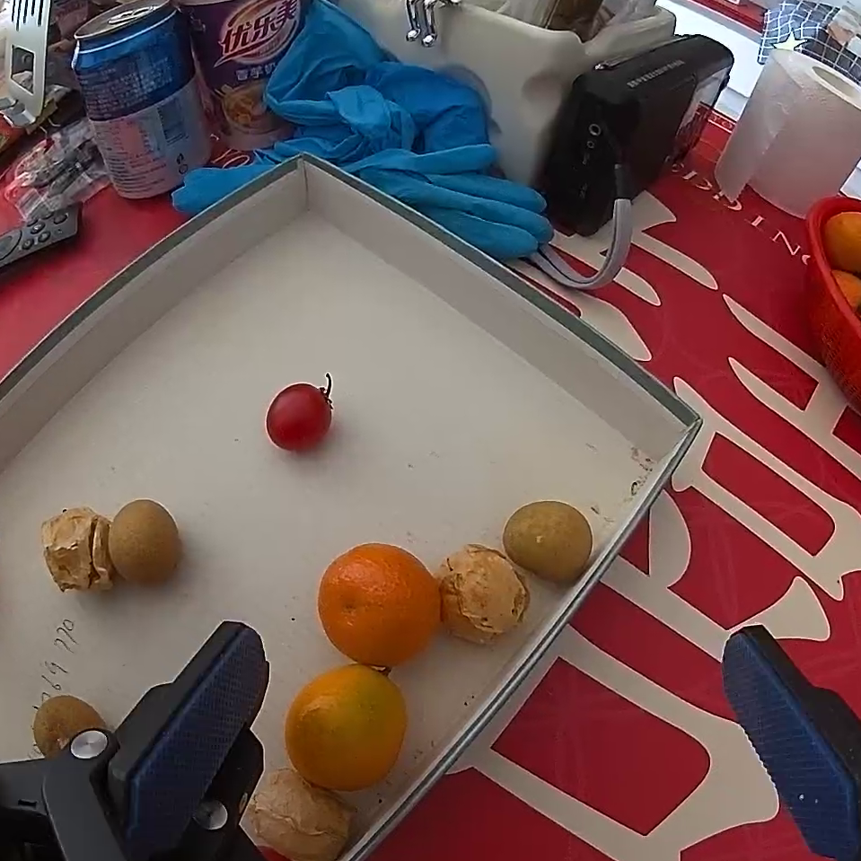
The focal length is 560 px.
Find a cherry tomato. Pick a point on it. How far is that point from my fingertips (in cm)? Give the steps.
Where the fingertips would meet: at (494, 621), depth ≈ 12.9 cm
Cherry tomato: at (299, 417), depth ≈ 17.1 cm
Forward = object depth - fingertip depth = 17.1 - 12.9 = 4.2 cm
Right of the fingertips ≈ -6.3 cm
Down from the fingertips ≈ -5.3 cm
Distance = √(forward² + right² + down²) = √(4.2² + (-6.3)² + (-5.3)²) = 9.2 cm
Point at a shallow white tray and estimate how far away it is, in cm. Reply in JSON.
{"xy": [486, 277], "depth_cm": 19.7}
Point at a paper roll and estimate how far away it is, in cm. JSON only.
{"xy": [800, 125], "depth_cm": 24.0}
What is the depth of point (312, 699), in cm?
12.8
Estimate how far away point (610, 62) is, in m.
0.20
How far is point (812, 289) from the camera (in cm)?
23.1
